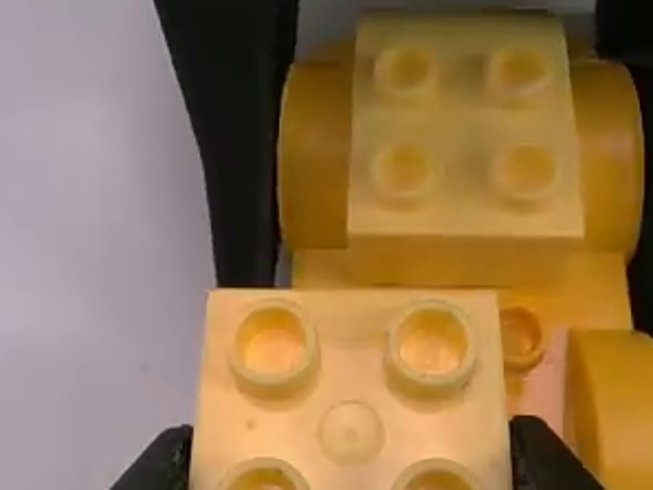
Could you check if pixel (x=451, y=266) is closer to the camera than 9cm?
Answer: no
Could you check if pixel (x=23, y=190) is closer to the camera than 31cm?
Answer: yes
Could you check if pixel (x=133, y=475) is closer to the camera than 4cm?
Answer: no
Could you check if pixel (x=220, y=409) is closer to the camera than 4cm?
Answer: no
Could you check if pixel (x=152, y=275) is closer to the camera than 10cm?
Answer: no
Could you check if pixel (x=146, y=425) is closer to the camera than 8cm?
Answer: no
